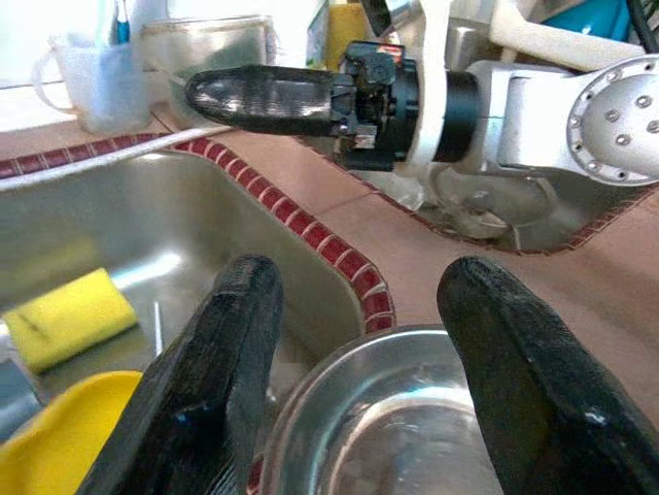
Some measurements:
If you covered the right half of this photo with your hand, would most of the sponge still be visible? Yes.
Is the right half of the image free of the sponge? Yes.
